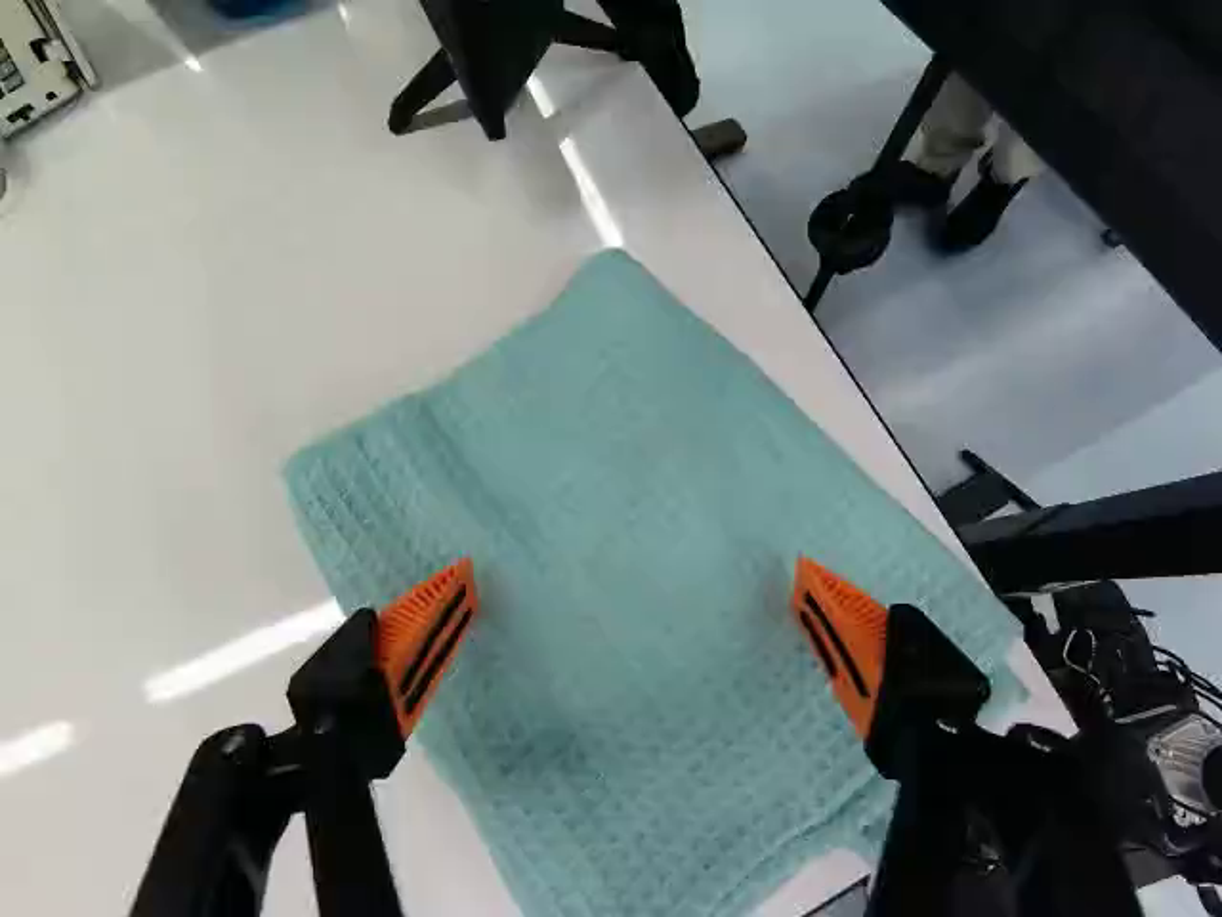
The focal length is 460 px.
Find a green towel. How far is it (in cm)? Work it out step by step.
Position in the image: (642, 740)
Opposite edges: (491, 349), (823, 848)
Apparent size = sqrt((823 - 491)^2 + (848 - 349)^2) = 599 px
Real size: about 24.5 cm
Distance from the camera = focal length * real size / apparent size = 460 * 24.5 / 599 = 18.8 cm
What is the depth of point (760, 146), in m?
1.261
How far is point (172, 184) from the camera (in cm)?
24.7
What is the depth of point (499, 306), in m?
0.227
